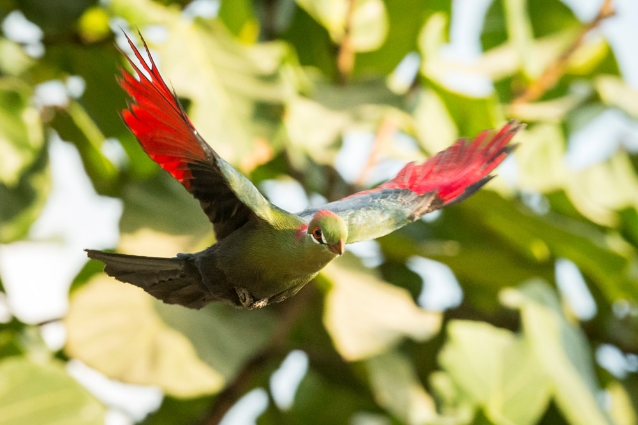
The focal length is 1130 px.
The bird near column 263, row 227 appears at a camera distance of 0.810 m.
Measured in 3D, the distance from the surface at column 247, row 265 to the bird near column 263, row 227 is 0.031 m.
The distance from the camera to the surface at column 247, row 265 is 0.816 m.
The surface at column 115, row 264 sits 0.866 m from the camera.
The real-world distance between the surface at column 115, row 264 and the surface at column 309, row 266 is approximately 0.166 m.
The estimated depth of the surface at column 309, row 266 from the camera is 0.793 m.
